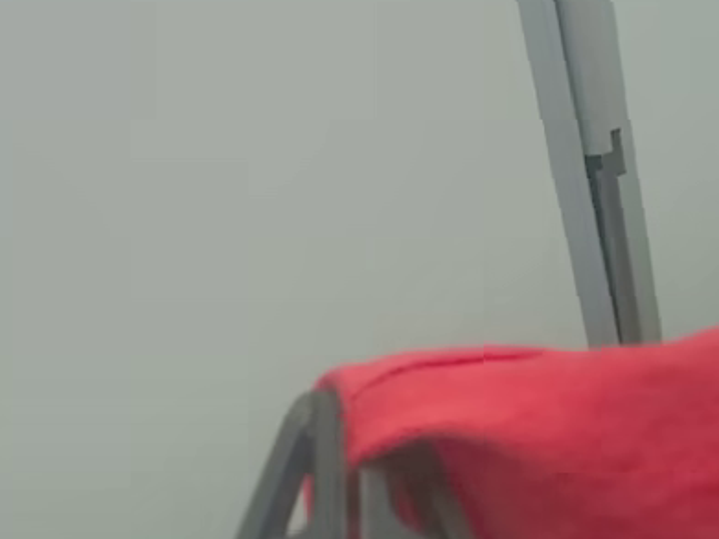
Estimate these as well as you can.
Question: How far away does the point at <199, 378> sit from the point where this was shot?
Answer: 0.616 metres.

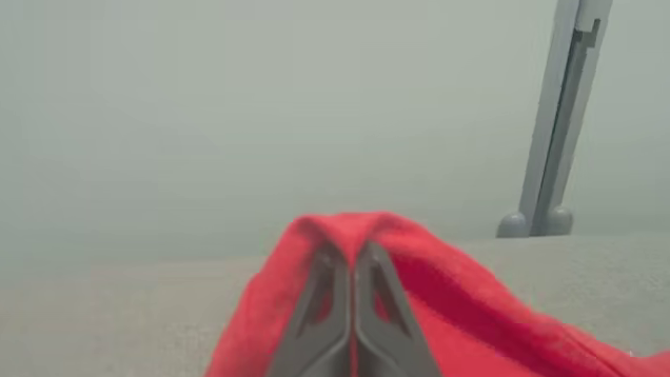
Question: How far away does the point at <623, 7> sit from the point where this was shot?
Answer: 0.630 metres.

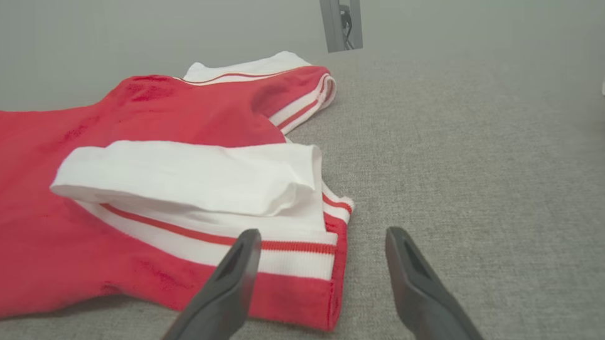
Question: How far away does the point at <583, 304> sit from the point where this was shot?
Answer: 0.099 metres.

